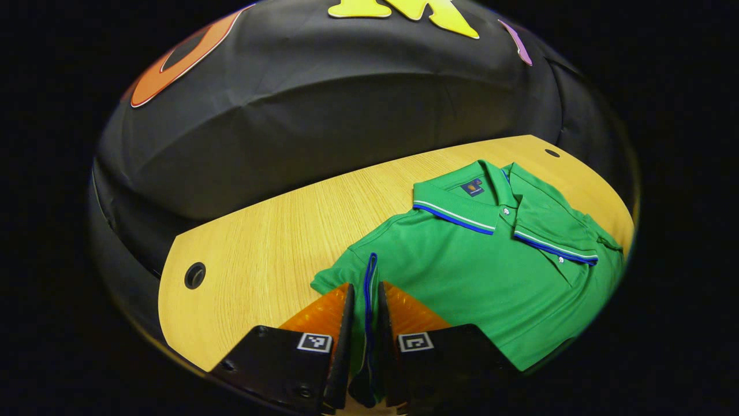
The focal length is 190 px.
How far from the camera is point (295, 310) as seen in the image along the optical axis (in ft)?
0.442

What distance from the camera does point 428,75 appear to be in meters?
0.218

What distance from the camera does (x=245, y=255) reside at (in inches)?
7.26

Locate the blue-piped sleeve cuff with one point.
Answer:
(369, 277)

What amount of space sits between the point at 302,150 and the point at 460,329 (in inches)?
11.08

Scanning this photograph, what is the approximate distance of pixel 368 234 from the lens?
189 millimetres

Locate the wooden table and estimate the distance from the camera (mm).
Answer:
[271, 231], 208 mm

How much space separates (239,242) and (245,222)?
0.137 ft

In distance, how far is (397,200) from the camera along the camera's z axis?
0.226 m

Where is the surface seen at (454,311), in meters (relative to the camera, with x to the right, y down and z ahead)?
(0.068, 0.090, 0.113)

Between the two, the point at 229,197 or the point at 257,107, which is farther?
the point at 229,197

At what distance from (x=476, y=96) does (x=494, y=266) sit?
1.228 feet

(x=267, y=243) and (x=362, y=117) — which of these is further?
(x=362, y=117)

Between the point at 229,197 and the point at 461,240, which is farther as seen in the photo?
the point at 229,197

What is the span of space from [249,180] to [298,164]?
85mm

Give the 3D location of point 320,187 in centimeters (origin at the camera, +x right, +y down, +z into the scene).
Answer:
(-7.1, -3.9, 26.8)

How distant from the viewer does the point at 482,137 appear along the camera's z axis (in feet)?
1.125

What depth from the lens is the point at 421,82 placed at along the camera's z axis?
0.225 metres

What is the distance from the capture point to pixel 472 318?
4.11 inches
